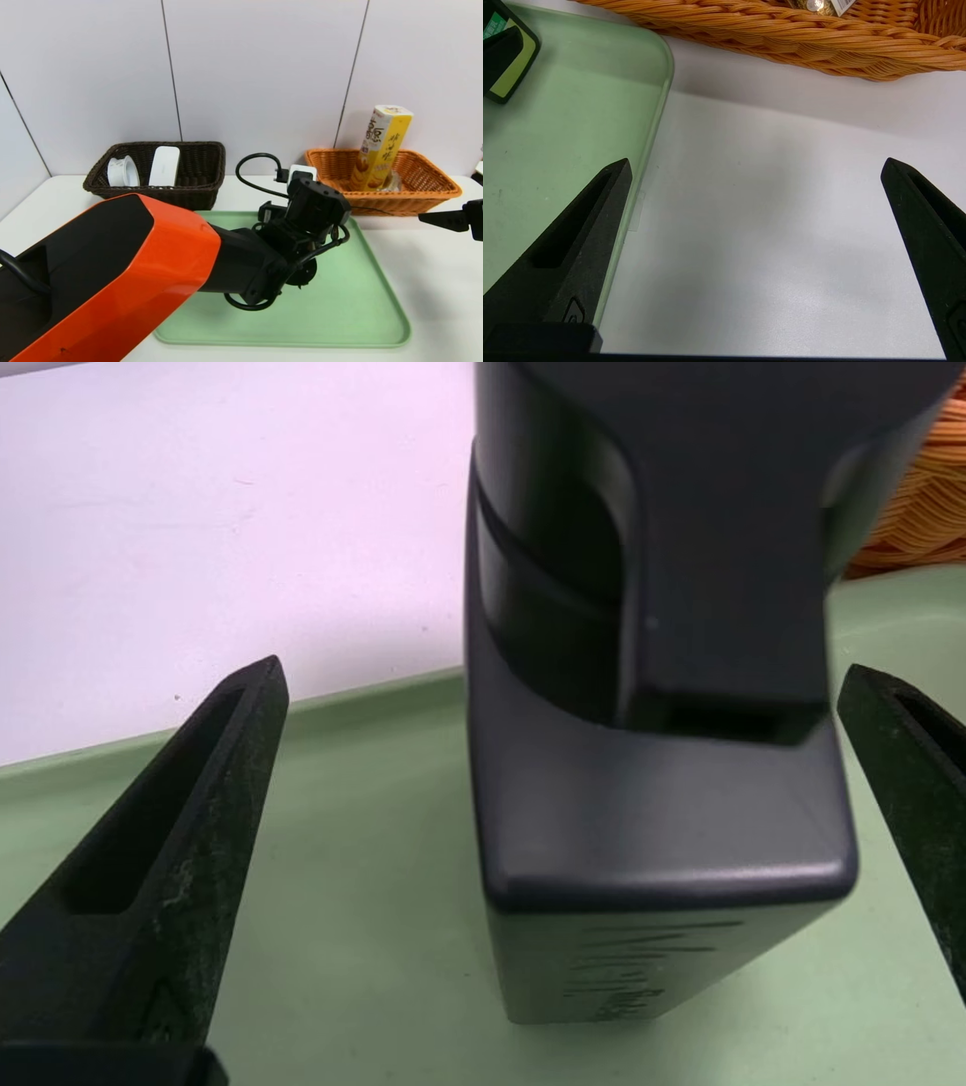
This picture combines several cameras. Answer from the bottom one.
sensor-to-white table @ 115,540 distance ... 0.22 metres
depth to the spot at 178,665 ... 0.20 metres
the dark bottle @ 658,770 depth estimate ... 0.07 metres
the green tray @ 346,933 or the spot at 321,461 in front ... the green tray @ 346,933
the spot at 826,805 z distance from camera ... 0.06 metres
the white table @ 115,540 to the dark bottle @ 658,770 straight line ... 0.21 metres
